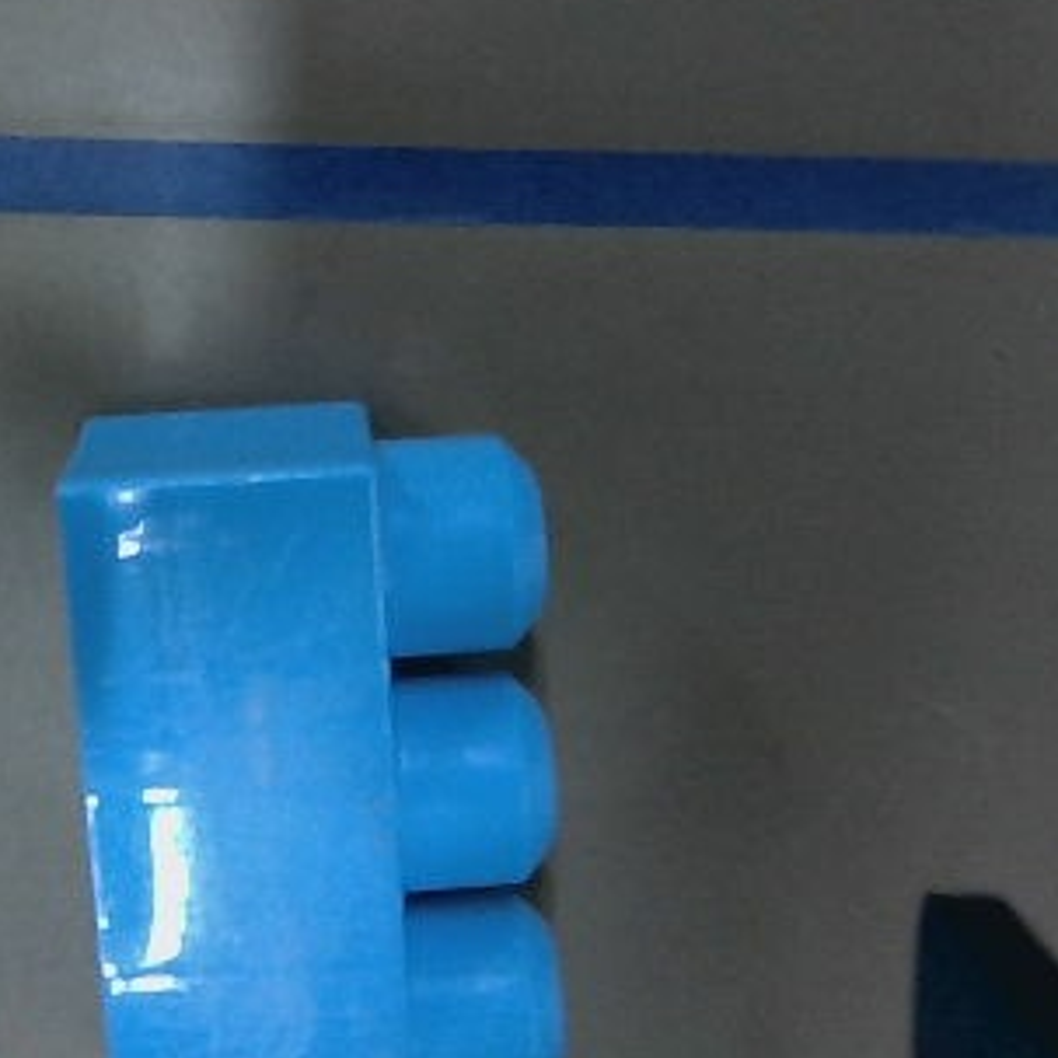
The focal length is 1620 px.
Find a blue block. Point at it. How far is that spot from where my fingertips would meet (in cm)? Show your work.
Where the fingertips would meet: at (452, 926), depth ≈ 16.0 cm
Blue block: at (298, 808), depth ≈ 19.2 cm
Ahead = object depth - fingertip depth = 19.2 - 16.0 = 3.2 cm
Right of the fingertips ≈ -1.6 cm
Down from the fingertips ≈ -0.3 cm
Distance = √(ahead² + right² + down²) = √(3.2² + (-1.6)² + (-0.3)²) = 3.6 cm
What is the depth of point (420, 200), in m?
0.207
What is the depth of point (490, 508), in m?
0.190
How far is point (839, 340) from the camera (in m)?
0.211
